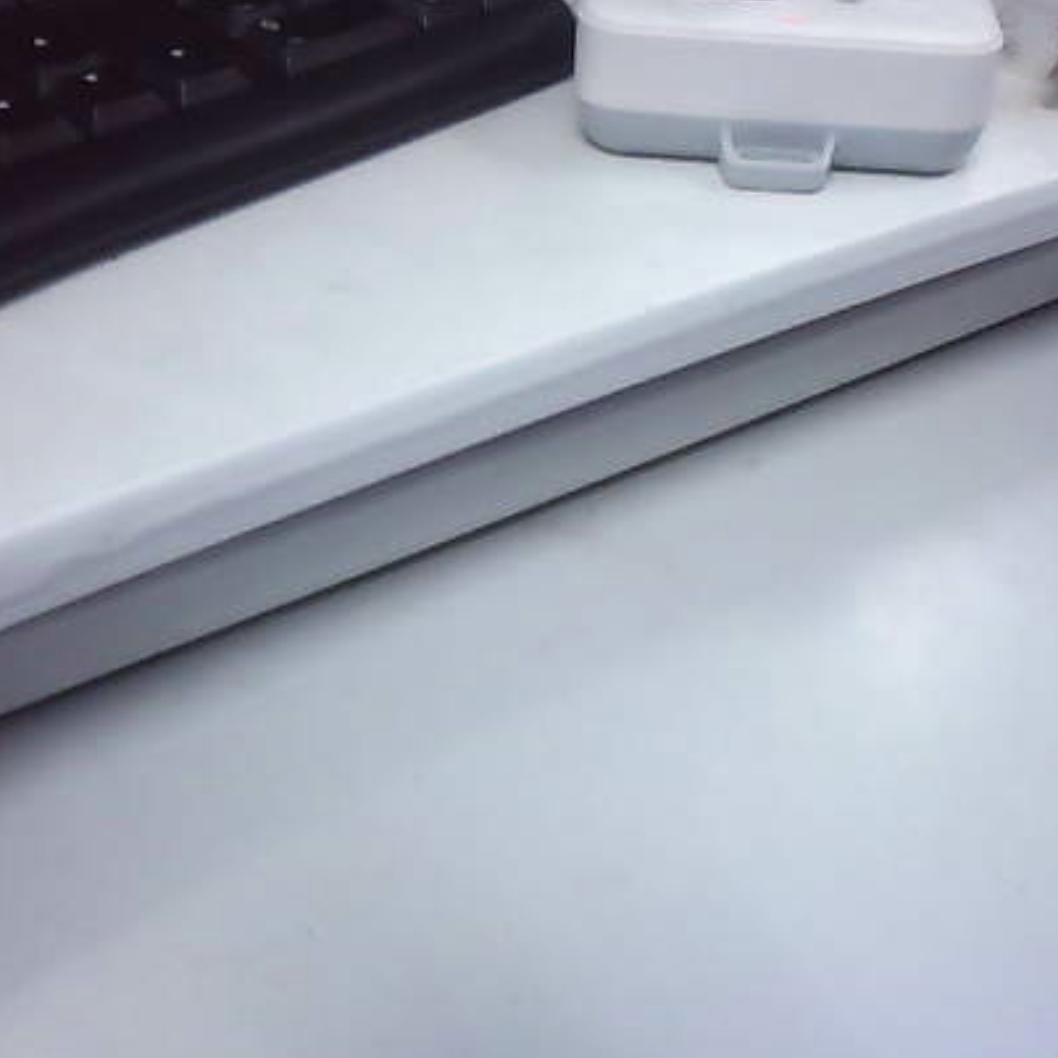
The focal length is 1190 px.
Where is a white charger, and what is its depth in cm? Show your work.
Position in the image: (788, 88)
Edges: (577, 93), (990, 93)
Span in pixels = 990 − 577 = 413 px
True span ≈ 8.7 cm
Distance from the camera = focal length × true span / span in pixels = 1190 × 8.7 / 413 = 25.1 cm
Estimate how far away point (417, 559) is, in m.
0.249
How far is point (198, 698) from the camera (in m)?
0.222
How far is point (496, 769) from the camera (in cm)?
21.5
